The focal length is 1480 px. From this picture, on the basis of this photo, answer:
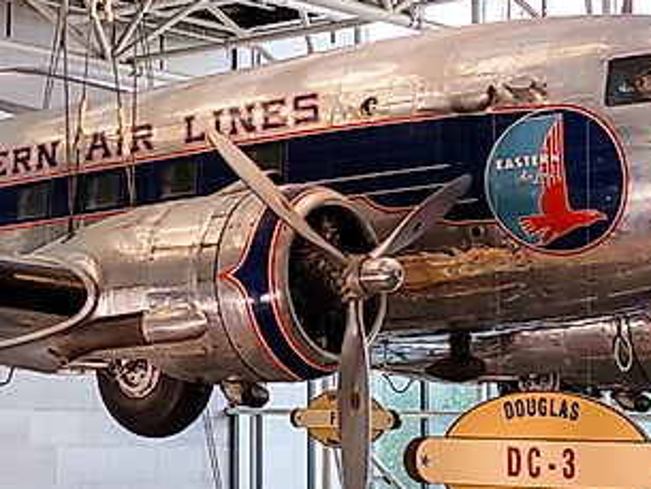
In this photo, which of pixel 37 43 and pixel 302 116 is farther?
pixel 37 43

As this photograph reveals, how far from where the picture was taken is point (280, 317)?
6.20 meters

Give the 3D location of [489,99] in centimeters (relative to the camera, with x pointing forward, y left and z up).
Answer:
(757, -81, 73)

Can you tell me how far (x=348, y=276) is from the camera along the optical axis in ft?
21.0

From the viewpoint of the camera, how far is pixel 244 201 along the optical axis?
6.63 metres

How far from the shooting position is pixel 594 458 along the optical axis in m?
6.56

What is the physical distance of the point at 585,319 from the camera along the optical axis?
7585 mm

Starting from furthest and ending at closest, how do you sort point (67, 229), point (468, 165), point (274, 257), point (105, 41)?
point (105, 41) → point (67, 229) → point (468, 165) → point (274, 257)

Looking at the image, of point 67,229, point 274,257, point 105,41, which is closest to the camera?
point 274,257

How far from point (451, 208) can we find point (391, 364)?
2.98m

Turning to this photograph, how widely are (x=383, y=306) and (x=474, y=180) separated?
111 centimetres

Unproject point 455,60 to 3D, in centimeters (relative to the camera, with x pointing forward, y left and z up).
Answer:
(779, -66, 95)

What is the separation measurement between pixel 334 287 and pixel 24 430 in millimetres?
12503

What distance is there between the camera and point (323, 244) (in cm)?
634

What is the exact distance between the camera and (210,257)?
21.1ft

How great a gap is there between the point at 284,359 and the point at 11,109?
18.8 ft

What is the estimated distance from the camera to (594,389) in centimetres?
960

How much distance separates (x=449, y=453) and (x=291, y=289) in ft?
3.61

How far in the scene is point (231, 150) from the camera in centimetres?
632

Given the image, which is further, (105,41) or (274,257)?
(105,41)

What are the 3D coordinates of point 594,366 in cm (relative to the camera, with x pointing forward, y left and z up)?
(959, -165, -75)

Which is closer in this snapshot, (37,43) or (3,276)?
(3,276)

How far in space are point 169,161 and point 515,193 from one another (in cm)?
232
